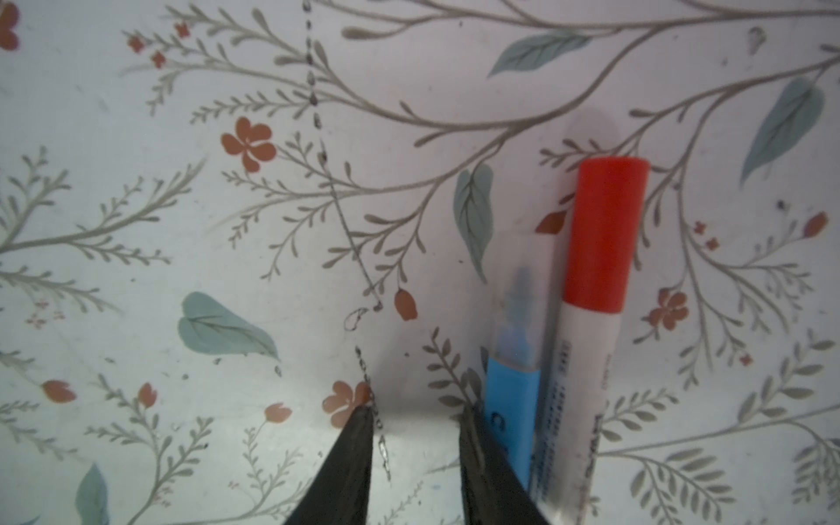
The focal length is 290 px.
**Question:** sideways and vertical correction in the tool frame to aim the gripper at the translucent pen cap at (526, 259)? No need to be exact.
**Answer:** 35 mm to the right; 45 mm up

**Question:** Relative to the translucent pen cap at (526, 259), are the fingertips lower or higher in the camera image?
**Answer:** lower

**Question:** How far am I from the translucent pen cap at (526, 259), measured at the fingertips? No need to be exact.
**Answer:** 60 mm

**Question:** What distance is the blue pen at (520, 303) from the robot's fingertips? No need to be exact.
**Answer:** 49 mm

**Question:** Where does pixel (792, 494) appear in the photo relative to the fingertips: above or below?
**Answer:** below

